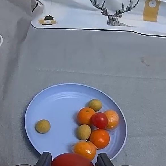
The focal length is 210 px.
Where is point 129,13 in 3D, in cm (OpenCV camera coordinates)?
(17.8, -26.9, 76.6)

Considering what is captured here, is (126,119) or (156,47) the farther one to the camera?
(156,47)

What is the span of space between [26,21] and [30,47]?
7.3 centimetres

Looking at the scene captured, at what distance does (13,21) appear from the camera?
18.42 inches

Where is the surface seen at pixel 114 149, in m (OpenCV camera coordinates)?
(0.059, 0.122, 0.375)

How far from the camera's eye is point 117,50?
62.5cm

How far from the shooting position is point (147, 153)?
393mm

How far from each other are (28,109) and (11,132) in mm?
56

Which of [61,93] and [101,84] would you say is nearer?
[61,93]

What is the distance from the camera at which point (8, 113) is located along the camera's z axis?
0.38 meters

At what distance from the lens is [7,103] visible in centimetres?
39.4

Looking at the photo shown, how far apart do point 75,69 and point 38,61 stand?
0.10 metres

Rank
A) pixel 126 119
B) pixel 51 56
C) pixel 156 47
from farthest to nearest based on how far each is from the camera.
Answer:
1. pixel 156 47
2. pixel 51 56
3. pixel 126 119

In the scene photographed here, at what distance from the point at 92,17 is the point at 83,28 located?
0.280ft

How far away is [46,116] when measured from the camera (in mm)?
409

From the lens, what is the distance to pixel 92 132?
381 mm

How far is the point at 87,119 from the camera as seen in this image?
1.294 ft

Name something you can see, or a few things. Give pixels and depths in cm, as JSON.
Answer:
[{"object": "small red tomato", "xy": [99, 119], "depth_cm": 37.9}, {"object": "blue plate", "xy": [53, 101], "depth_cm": 43.5}]
